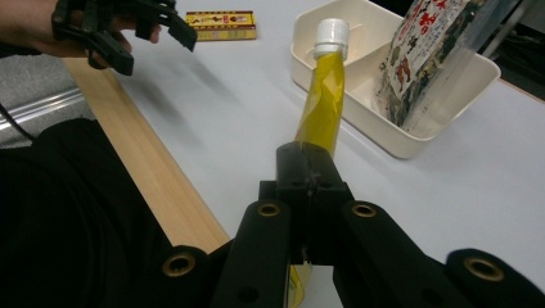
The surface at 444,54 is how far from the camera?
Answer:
0.261 m, roughly.
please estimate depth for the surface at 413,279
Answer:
The surface at 413,279 sits about 0.050 m away.
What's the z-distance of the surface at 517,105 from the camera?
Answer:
Somewhere near 0.426 m.
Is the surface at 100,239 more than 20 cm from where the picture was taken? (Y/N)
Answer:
Y
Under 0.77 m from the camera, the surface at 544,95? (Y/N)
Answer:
N
